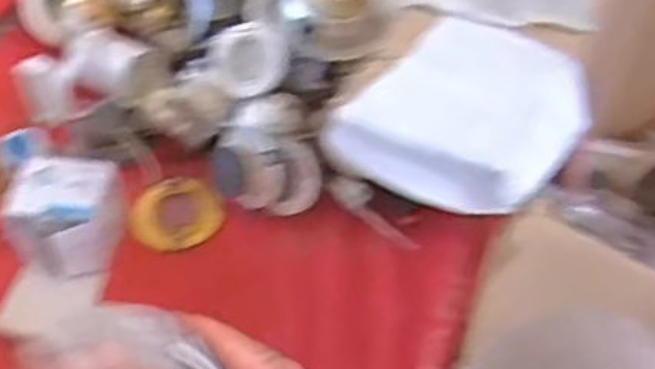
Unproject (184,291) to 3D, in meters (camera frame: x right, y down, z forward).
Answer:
(-0.157, 0.118, 1.007)

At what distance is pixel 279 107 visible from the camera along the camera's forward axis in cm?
104.3

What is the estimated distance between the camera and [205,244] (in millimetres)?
1070

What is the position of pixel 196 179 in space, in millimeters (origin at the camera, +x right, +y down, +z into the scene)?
(-158, -6, 1109)

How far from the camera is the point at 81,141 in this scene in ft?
3.695

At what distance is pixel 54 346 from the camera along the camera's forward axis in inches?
13.70

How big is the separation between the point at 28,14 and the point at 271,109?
394 millimetres

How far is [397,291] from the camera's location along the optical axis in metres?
0.994

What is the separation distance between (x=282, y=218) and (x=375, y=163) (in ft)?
1.382

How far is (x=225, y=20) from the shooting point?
1181 mm

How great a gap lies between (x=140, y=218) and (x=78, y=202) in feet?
0.350

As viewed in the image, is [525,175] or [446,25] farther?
[446,25]

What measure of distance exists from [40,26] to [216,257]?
41.7 cm

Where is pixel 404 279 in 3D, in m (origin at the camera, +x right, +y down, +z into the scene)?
(0.084, 0.103, 1.005)

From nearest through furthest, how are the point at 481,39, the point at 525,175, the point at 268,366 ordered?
1. the point at 268,366
2. the point at 525,175
3. the point at 481,39

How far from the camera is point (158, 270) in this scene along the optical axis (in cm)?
102.6

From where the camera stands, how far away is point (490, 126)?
66.8 centimetres

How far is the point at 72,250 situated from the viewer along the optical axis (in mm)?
970

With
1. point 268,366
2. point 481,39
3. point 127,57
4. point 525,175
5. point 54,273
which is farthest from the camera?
point 127,57

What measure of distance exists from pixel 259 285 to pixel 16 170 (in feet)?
0.991

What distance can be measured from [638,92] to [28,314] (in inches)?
26.83

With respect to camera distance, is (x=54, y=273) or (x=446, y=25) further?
(x=54, y=273)
